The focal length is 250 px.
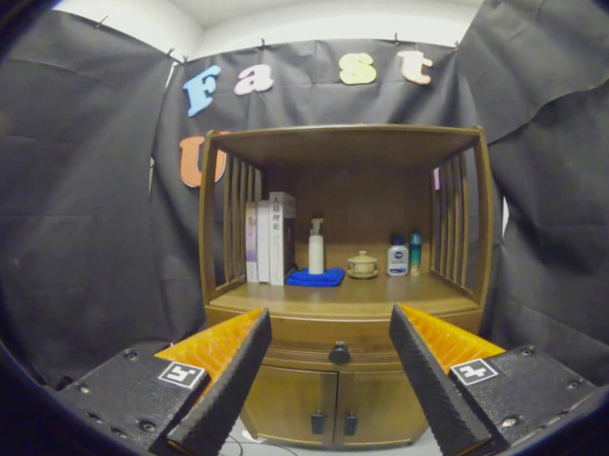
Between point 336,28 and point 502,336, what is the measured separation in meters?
2.331

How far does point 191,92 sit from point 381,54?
1178mm

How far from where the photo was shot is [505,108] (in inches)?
27.40

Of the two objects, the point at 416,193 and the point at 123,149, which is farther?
the point at 123,149

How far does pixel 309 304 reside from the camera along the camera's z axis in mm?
488

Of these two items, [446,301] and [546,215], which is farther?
[546,215]

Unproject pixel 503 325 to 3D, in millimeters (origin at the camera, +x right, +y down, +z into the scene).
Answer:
(793, 495, 711)

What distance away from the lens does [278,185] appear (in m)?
0.792

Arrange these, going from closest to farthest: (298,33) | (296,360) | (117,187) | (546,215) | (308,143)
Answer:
1. (296,360)
2. (308,143)
3. (546,215)
4. (117,187)
5. (298,33)

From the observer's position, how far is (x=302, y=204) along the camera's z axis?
0.779 metres

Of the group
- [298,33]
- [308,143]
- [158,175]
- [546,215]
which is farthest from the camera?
[298,33]

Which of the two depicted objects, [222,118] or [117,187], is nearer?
[117,187]

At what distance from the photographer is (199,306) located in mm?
1169

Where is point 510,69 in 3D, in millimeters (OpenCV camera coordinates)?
(851, -757, 556)

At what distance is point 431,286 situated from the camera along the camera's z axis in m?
0.554

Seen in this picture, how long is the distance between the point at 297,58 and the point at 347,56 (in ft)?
1.000

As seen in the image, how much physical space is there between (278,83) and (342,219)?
3.368 ft

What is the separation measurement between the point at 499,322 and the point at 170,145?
72.24 inches

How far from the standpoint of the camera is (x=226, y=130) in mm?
1166

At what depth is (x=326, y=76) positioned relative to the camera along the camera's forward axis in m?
1.152

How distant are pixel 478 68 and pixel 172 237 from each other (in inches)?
73.39

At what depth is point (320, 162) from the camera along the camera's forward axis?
680 millimetres

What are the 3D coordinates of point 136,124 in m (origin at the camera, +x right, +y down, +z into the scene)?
(-0.895, -0.579, 0.970)
